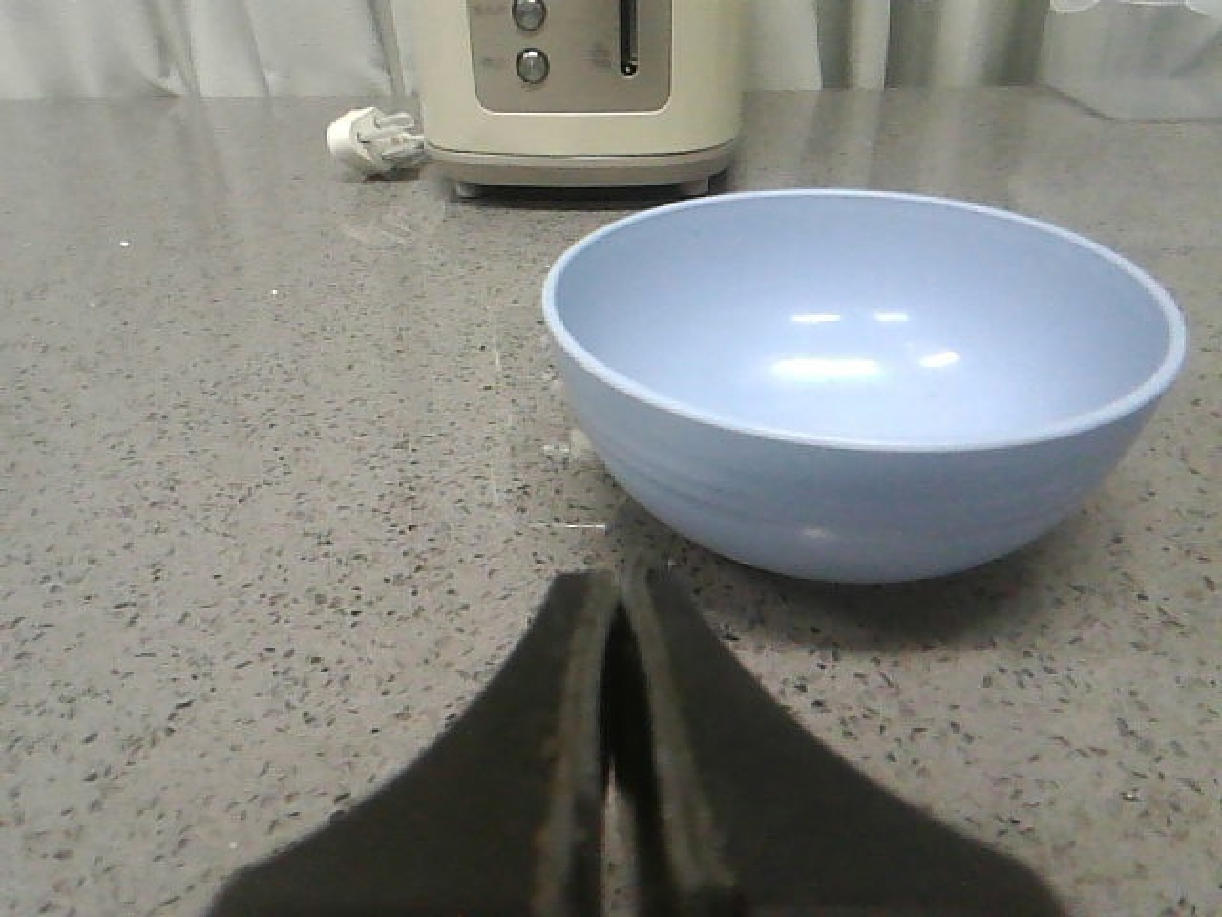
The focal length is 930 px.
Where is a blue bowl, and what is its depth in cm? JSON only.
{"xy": [850, 386], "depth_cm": 26.5}
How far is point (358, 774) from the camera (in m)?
0.167
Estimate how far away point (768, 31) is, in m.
0.634
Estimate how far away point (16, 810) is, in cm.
16.2
